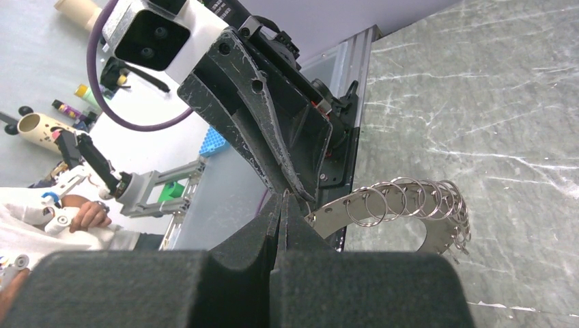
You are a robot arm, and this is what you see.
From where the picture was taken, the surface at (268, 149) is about 7 inches away.
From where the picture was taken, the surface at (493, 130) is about 15 inches away.
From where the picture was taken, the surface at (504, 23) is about 17 inches away.
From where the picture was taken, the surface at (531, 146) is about 13 inches away.
